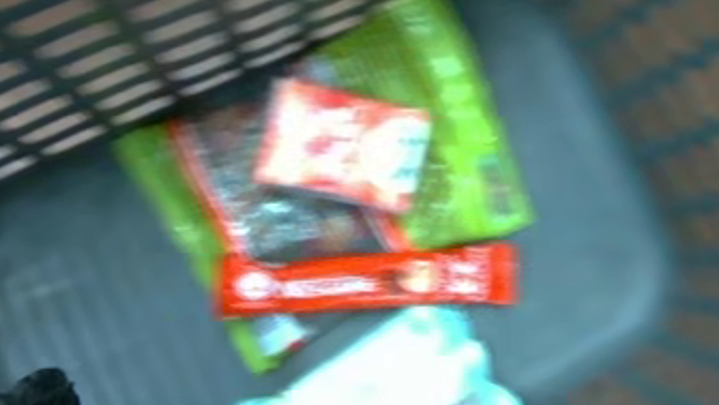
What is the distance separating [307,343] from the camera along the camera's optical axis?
382mm

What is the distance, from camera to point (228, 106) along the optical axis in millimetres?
370

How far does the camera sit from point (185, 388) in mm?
382

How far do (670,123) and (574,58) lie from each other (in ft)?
0.250

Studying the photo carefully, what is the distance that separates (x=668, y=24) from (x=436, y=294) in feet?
0.583

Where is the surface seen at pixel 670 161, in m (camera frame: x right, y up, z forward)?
(0.166, 0.022, 0.357)

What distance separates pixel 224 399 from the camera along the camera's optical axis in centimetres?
38.2

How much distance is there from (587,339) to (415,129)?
16.1 cm

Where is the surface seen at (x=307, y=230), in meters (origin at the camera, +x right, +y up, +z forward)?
(-0.025, -0.014, 0.367)

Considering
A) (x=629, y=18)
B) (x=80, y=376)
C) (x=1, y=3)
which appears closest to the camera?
(x=1, y=3)

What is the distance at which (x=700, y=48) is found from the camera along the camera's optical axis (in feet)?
0.963

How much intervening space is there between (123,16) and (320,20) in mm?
108

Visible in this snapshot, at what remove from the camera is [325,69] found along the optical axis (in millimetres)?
372

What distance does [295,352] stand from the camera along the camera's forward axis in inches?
15.06

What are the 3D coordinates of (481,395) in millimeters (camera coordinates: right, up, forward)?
(65, -100, 365)

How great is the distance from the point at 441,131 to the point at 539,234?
0.085m

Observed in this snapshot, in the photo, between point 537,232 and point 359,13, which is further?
point 537,232

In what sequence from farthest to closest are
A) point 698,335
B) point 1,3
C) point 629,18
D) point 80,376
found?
point 80,376
point 698,335
point 629,18
point 1,3

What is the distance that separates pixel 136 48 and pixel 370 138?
0.367ft

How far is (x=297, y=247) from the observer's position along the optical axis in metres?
0.367

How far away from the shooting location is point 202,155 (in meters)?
0.367

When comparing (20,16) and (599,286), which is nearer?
(20,16)

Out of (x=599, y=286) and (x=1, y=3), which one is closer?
(x=1, y=3)
